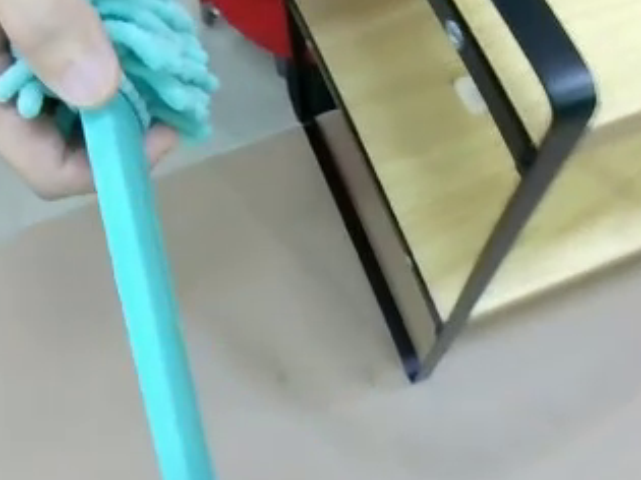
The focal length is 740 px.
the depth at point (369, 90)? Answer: 36.1 centimetres
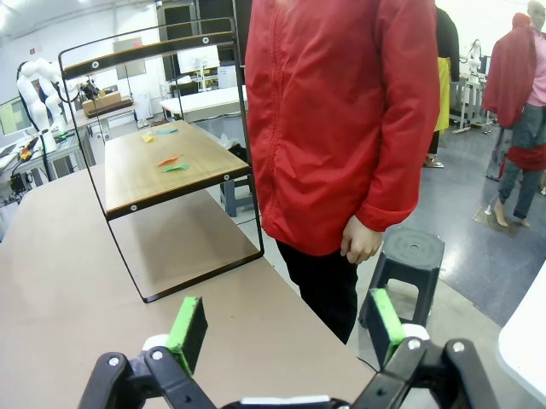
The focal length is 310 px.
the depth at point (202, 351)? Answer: 35.1 centimetres
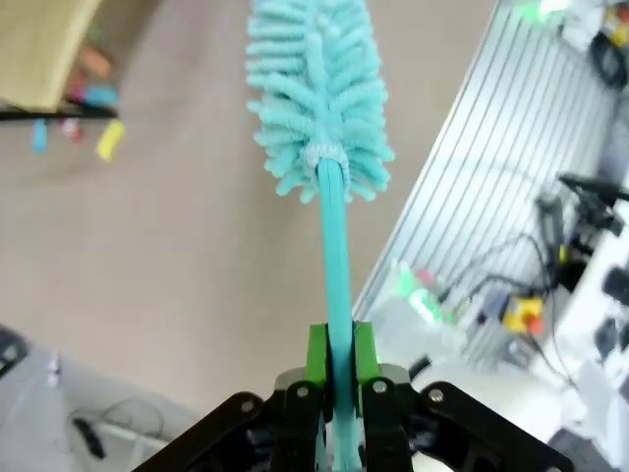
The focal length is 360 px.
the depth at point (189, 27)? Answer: 35.9 centimetres
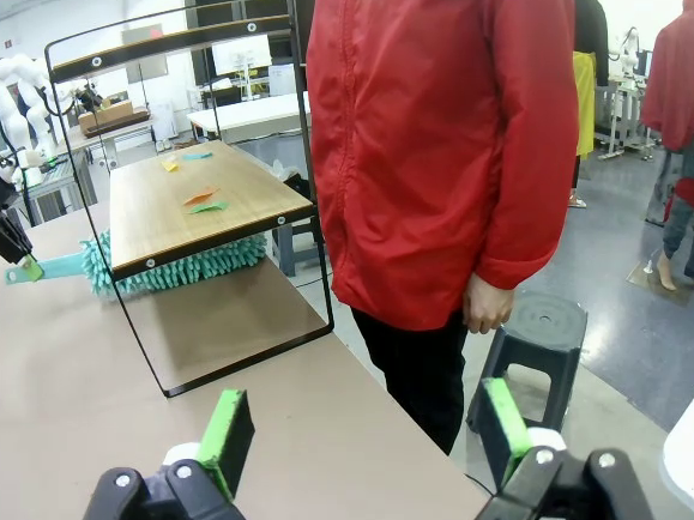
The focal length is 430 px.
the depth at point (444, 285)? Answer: 58.1 centimetres
